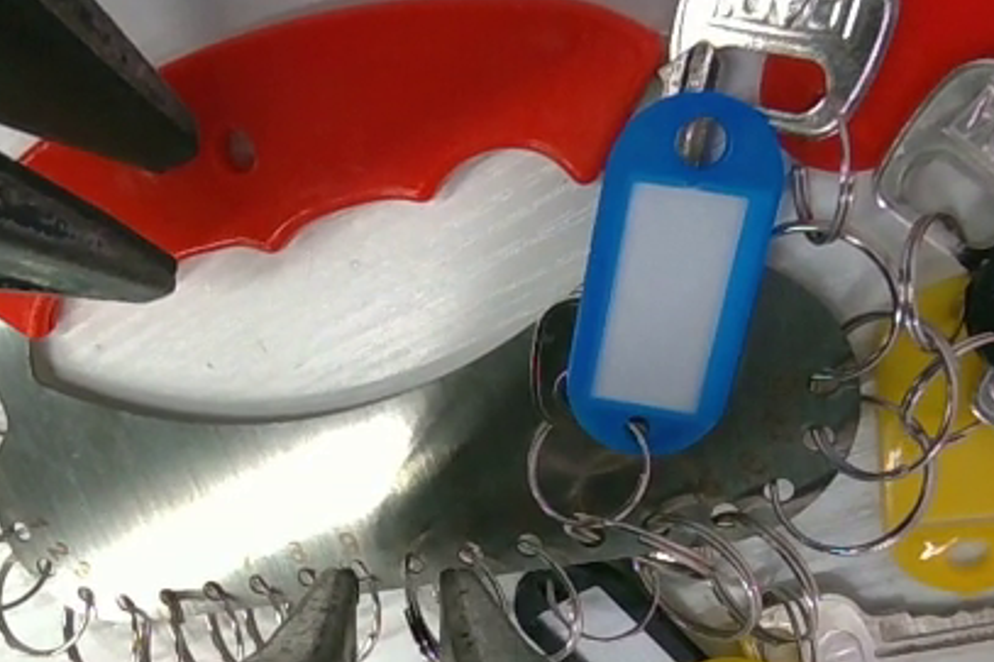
Is the blue-tagged key too wide to fit in the gripper, which opens to 2 inches? Format: JSON
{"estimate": false}

Relative to the blue-tagged key seen at (x=694, y=169), where is the red plastic handle seen at (x=338, y=108) along the camera's left/right, up/down and forward/back axes? Use inches. Use signs: + is right and up and forward. Format: JSON
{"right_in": -1.8, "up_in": 0.5, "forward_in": 0.5}

